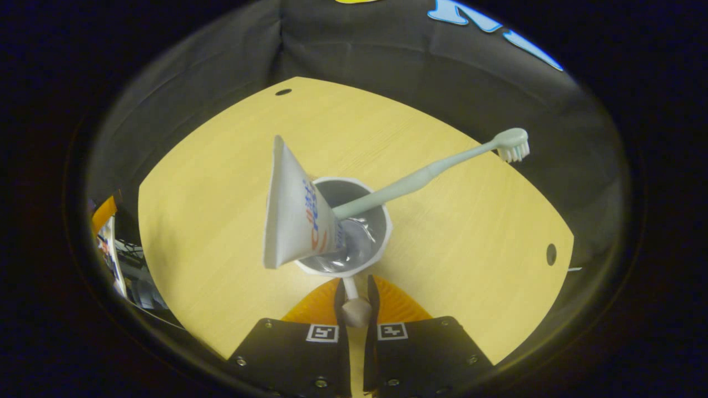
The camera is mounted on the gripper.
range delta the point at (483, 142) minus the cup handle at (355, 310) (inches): 10.8
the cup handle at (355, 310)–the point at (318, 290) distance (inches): 1.4
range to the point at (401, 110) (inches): 15.0
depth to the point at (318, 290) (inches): 4.5
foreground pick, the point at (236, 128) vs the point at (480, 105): point at (480, 105)
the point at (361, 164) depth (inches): 11.4
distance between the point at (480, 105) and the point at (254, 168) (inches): 21.2
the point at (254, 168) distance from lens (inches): 11.5
